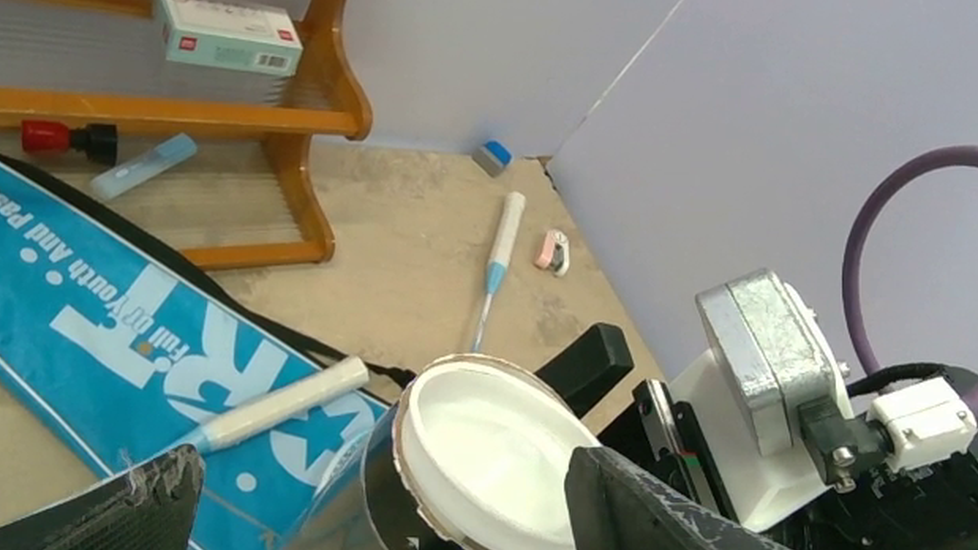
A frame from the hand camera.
How far forward of the tool tip is the white round lid at column 492, row 433, along the tool axis? In centimetres, please.
3.0
Where is the white round lid at column 492, row 433 left-right relative to the gripper fingers, and how far? In centimetres, please. Count right as positive.
+2.4
